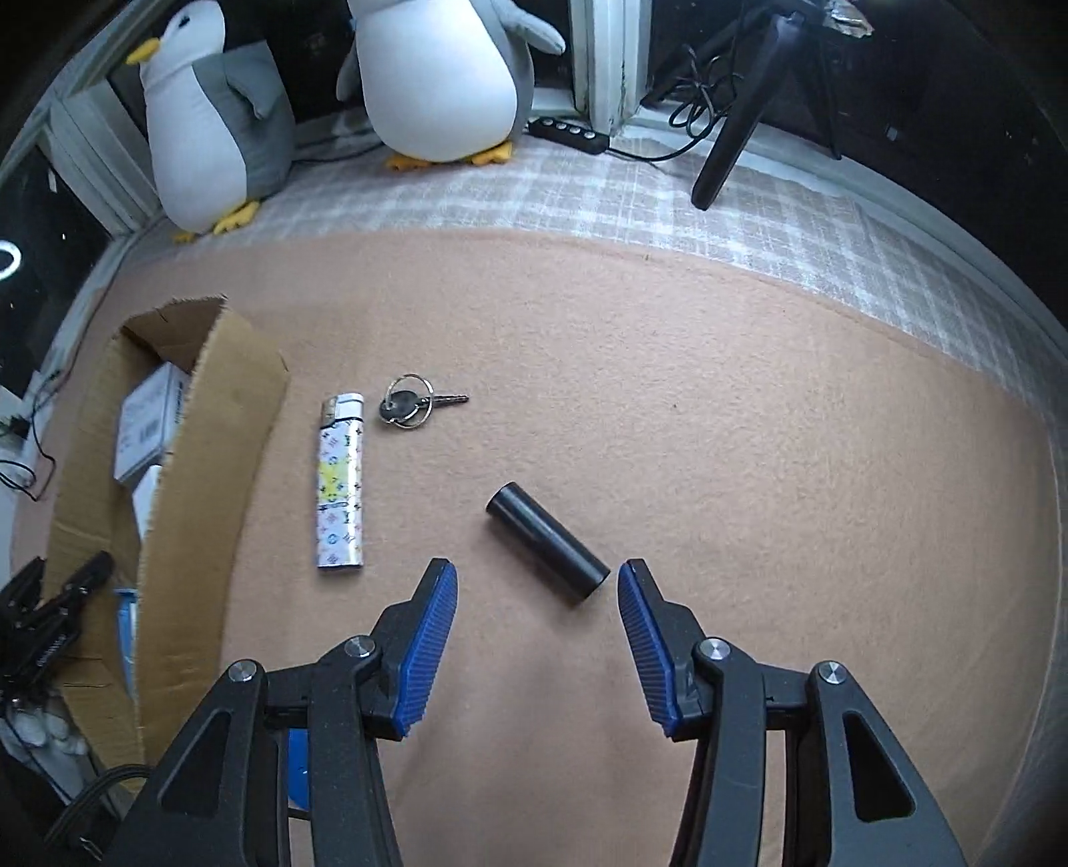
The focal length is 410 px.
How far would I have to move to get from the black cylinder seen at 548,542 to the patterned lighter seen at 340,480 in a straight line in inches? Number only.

3.7

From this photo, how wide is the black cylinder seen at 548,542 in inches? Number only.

0.6

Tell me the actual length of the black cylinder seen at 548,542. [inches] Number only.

2.0

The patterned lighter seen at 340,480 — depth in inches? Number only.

6.6

